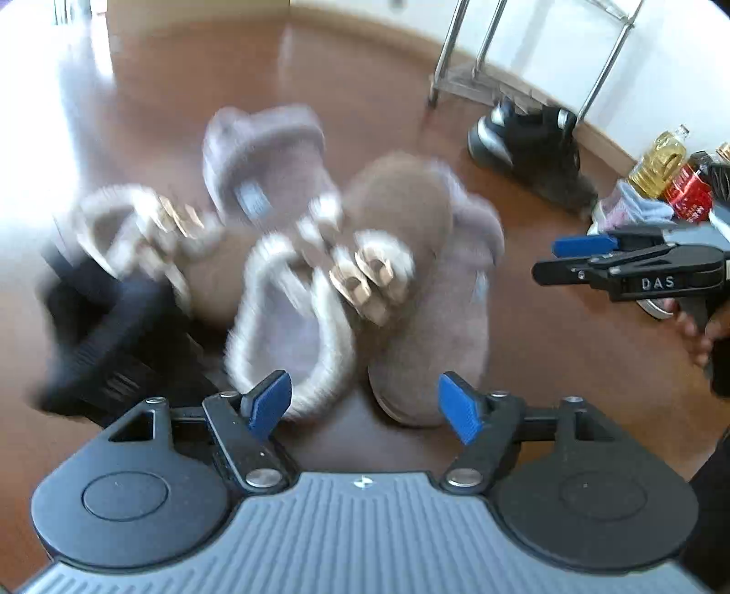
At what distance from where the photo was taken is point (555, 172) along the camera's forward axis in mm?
524

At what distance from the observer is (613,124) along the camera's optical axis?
0.670 m

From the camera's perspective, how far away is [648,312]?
429 mm

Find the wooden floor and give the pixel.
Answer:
[182,92]

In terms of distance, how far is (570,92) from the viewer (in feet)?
2.299

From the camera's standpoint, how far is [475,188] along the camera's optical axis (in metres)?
0.501

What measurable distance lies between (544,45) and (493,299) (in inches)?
33.37

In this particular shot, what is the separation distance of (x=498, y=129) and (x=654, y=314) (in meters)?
0.425

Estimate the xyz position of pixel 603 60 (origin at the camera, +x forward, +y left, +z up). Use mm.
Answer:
(566, -615, 655)

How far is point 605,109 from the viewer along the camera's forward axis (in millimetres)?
658

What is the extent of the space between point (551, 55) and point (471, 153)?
1.797ft

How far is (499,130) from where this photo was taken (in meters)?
0.519

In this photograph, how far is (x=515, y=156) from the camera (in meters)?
0.525

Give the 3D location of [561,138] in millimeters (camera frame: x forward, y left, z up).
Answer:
(492, -339, 300)
